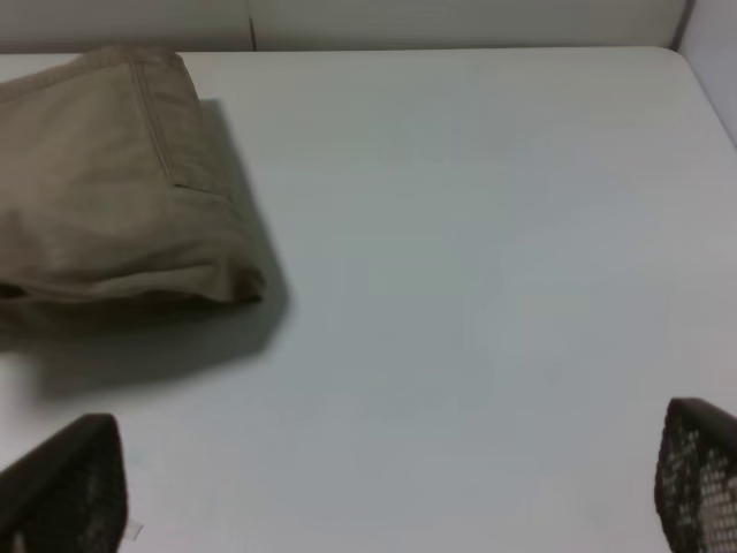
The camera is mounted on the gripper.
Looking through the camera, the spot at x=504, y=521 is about 0.380 meters away.
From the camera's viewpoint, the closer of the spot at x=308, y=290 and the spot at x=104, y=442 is the spot at x=104, y=442.
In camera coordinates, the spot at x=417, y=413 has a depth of 0.422 meters.
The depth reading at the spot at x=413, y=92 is 0.629 meters.
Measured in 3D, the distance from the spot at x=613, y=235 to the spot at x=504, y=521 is 0.237 meters.
